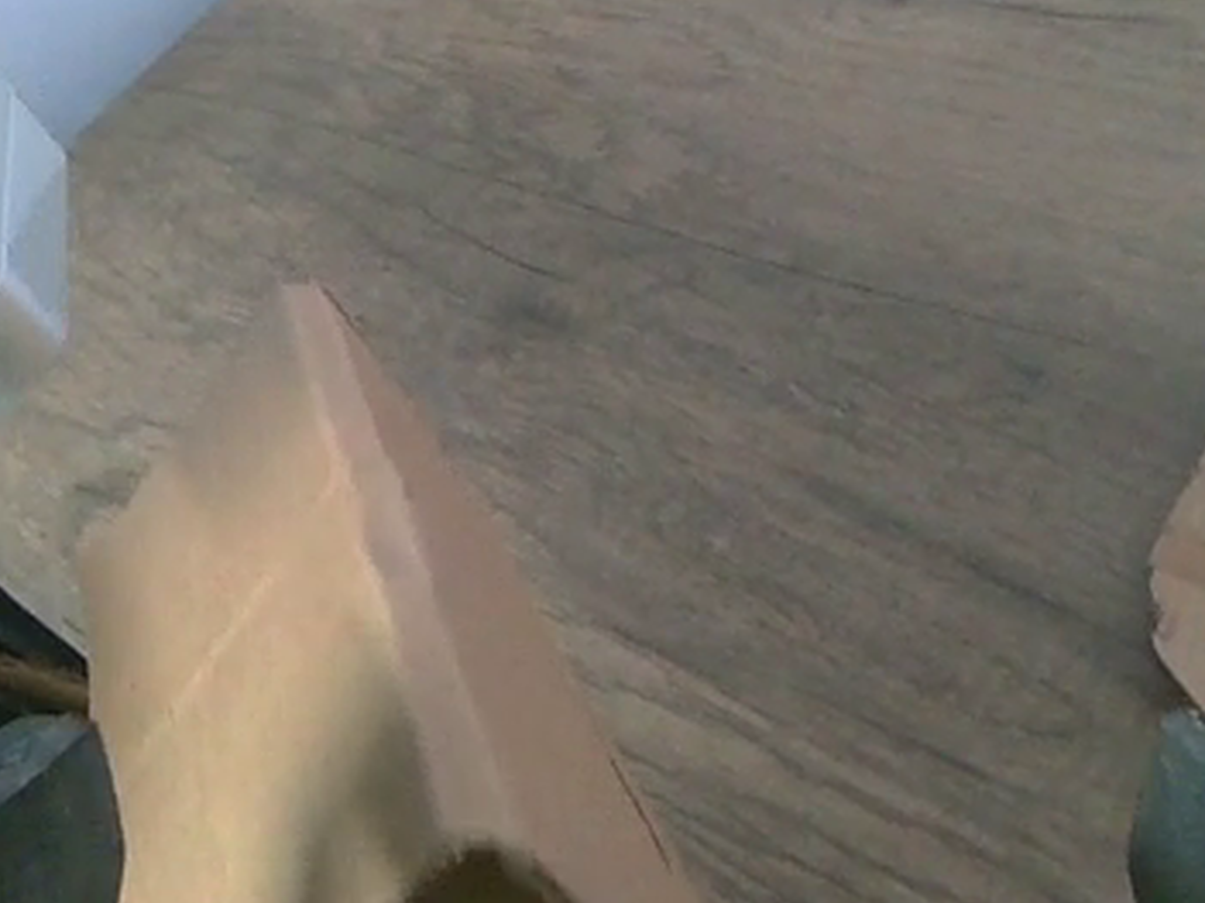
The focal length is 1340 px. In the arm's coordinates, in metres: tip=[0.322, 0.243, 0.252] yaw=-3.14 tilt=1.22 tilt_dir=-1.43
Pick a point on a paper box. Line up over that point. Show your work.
Paper box: at (355, 726)
Where the gripper would land: below the image
Error right in the image: about -0.027 m
Error up in the image: about 0.012 m
Image right, in the arm's axes = (cos(yaw), sin(yaw)) = (cos(-3.14), sin(-3.14)) = (-1.000, -0.002)
Image up, in the arm's axes = (-sin(yaw), cos(yaw)) = (0.002, -1.000)
Move = error right * image right + error up * image up = -0.027 * (-1.000, -0.002) + 0.012 * (0.002, -1.000) = (0.027, -0.012) m
Goal = tip + move = (0.322, 0.243) + (0.027, -0.012) = (0.349, 0.231) m
Length of the move = sqrt(0.027^2 + (-0.012)^2) = 0.030 m
Lined up to begin with (within 0.02 m)? 0.030 >= 0.02, so no
